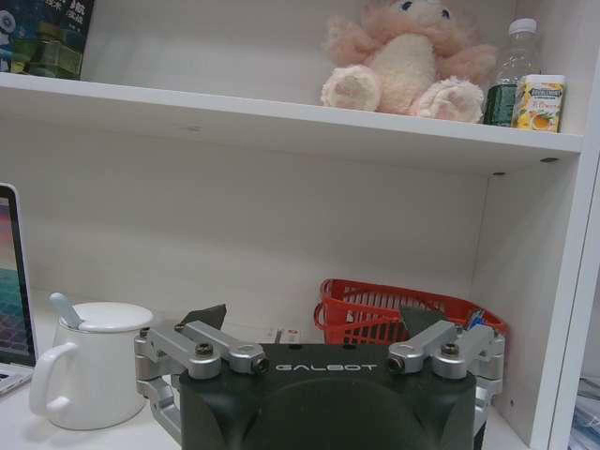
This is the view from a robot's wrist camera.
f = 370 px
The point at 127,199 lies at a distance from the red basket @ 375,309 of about 50.1 centimetres.
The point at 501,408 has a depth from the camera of 46.7 centimetres.
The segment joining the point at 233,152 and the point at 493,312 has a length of 49.7 centimetres.
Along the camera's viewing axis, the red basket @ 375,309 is 46.5 centimetres out.
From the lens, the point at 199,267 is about 68.0 centimetres away.
